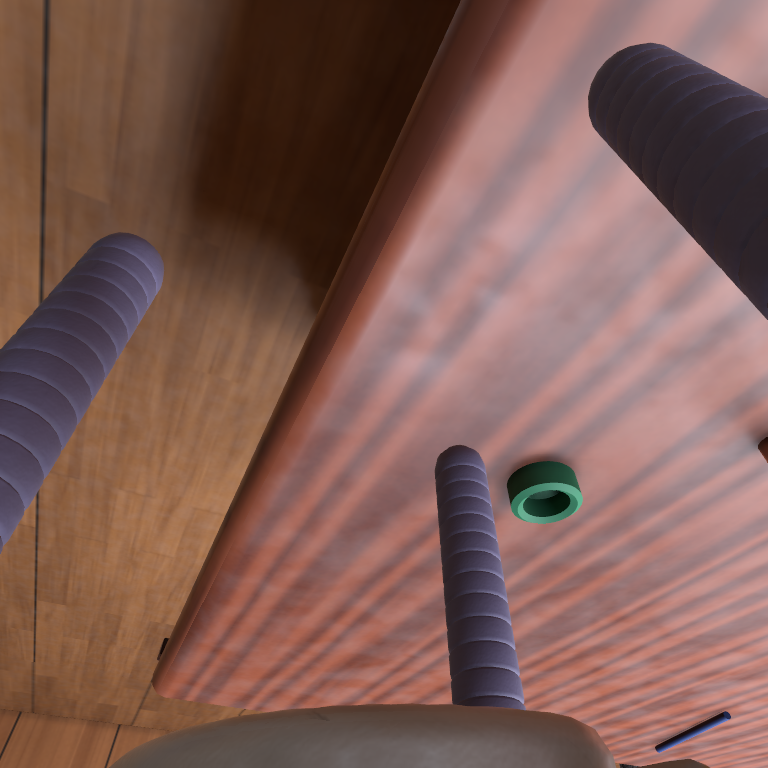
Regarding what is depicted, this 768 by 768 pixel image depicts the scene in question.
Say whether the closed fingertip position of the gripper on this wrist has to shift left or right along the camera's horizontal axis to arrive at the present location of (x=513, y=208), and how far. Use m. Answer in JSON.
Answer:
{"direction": "right", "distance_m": 0.054}

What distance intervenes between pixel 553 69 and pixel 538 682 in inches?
26.59

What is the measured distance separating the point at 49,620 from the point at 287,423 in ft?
8.957

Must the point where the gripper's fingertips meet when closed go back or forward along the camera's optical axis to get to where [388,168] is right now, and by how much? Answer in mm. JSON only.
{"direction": "forward", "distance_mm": 105}

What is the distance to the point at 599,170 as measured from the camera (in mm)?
223

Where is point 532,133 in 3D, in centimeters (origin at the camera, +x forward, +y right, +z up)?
(21.3, 6.1, 10.2)

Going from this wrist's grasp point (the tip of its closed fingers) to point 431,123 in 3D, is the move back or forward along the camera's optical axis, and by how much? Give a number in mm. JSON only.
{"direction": "forward", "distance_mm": 80}

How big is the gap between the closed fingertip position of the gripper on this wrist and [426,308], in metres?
0.135

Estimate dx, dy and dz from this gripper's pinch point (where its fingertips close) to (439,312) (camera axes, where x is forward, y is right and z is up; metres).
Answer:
(0.135, 0.025, 0.014)

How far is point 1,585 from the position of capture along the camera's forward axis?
2.161 meters

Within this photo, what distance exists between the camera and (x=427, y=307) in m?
0.272

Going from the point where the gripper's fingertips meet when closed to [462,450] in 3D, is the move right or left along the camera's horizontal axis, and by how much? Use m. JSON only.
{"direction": "right", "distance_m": 0.022}

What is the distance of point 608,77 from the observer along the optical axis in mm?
93

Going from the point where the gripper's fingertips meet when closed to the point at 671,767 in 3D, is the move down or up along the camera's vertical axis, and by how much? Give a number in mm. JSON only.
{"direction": "down", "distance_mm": 61}

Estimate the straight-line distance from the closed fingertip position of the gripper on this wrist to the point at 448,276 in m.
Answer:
0.127

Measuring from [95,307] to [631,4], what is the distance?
0.204 metres

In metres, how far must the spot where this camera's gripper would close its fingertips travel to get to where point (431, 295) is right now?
0.131

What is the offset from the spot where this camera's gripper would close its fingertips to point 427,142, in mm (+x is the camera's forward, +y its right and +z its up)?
(83, 15, 79)

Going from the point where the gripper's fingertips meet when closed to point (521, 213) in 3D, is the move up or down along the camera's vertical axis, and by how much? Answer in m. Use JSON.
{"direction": "up", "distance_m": 0.054}

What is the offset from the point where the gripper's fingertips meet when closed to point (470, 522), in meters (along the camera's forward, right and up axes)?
(0.012, 0.021, -0.063)
